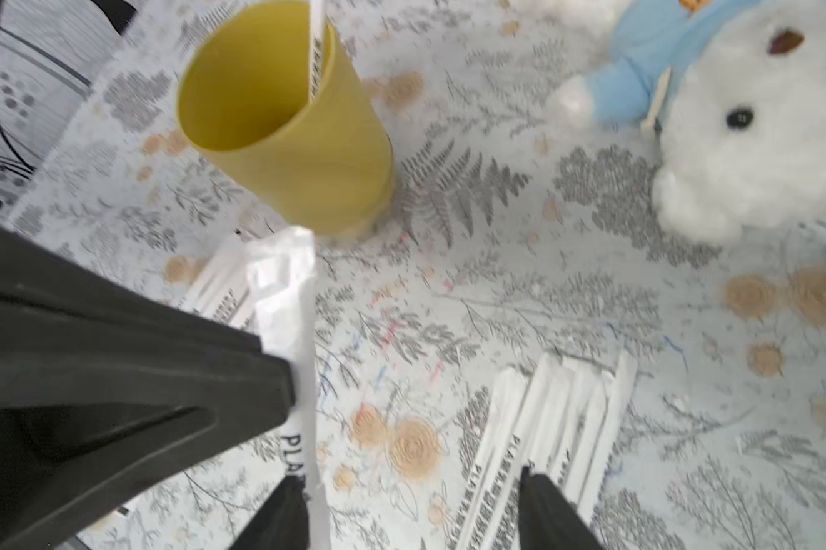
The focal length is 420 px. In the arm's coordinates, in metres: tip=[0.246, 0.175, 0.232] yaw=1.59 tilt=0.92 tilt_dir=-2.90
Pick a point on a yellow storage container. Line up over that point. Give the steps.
Yellow storage container: at (287, 144)
Going straight down, the gripper lands at: (504, 475)
Offset right in the picture ≈ -0.100 m
Offset up in the picture ≈ 0.165 m
Picture right, in the arm's axes = (cos(yaw), sin(yaw)) = (cos(1.59), sin(1.59)) = (-0.019, 1.000)
Picture up, in the arm's axes = (-sin(yaw), cos(yaw)) = (-1.000, -0.019)
Move = offset right × picture right + offset up × picture up = -0.100 × (-0.019, 1.000) + 0.165 × (-1.000, -0.019) = (-0.163, -0.103) m
New position = tip + move = (0.246, 0.175) + (-0.163, -0.103) = (0.083, 0.072) m
Length of the move = √((-0.163)² + (-0.103)²) = 0.193 m
Lined up to begin with (within 0.02 m)? 0.193 ≥ 0.02, so no
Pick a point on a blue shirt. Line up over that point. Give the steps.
Blue shirt: at (660, 31)
Going straight down, the gripper lands at: (504, 475)
Offset right in the picture ≈ 0.131 m
Offset up in the picture ≈ 0.256 m
Picture right, in the arm's axes = (cos(yaw), sin(yaw)) = (cos(1.59), sin(1.59)) = (-0.019, 1.000)
Picture up, in the arm's axes = (-sin(yaw), cos(yaw)) = (-1.000, -0.019)
Move = offset right × picture right + offset up × picture up = 0.131 × (-0.019, 1.000) + 0.256 × (-1.000, -0.019) = (-0.258, 0.126) m
New position = tip + move = (0.246, 0.175) + (-0.258, 0.126) = (-0.012, 0.301) m
Length of the move = √((-0.258)² + 0.126²) = 0.287 m
Lined up to begin with (within 0.02 m)? 0.287 ≥ 0.02, so no
